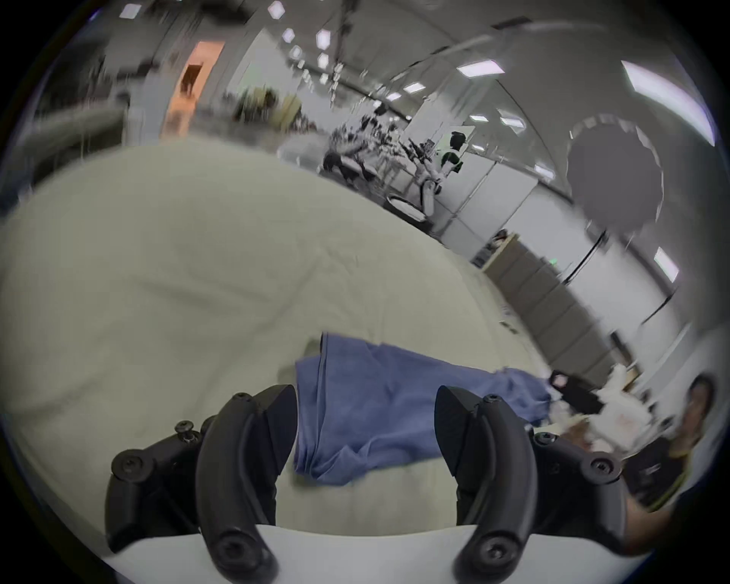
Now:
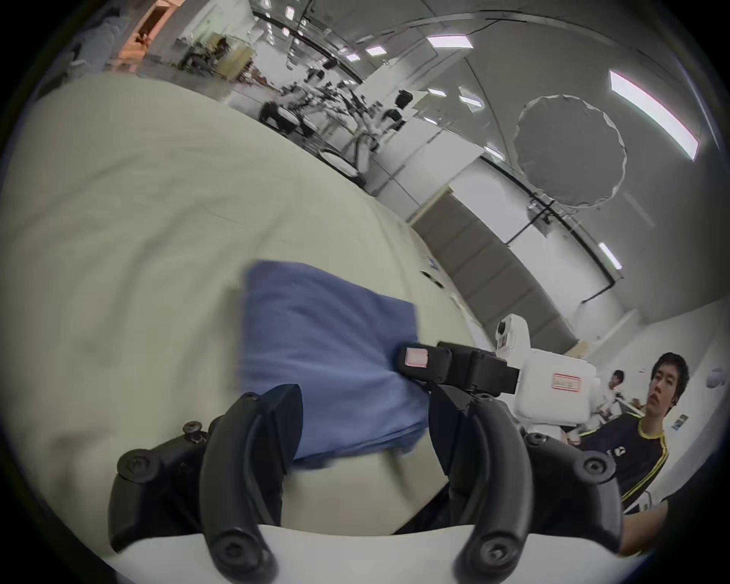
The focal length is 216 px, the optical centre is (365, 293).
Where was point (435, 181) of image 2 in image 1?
[498, 216]
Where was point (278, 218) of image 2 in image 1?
[429, 309]
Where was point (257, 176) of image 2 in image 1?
[399, 269]
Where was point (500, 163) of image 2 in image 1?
[552, 183]
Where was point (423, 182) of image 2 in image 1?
[485, 218]
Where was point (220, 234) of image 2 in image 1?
[415, 332]
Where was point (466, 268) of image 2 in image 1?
[536, 311]
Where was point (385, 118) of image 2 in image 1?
[445, 162]
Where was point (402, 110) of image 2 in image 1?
[458, 151]
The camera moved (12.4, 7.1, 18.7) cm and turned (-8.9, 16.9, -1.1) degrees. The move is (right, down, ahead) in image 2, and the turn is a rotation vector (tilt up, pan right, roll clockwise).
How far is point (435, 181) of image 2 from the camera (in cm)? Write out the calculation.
In image 1: (498, 216)
Lens distortion: too large to triangulate
Estimated depth ≈ 260.7 cm
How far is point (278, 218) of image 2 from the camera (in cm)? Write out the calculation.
In image 1: (429, 309)
Lens distortion: too large to triangulate
Estimated depth ≈ 28.0 cm
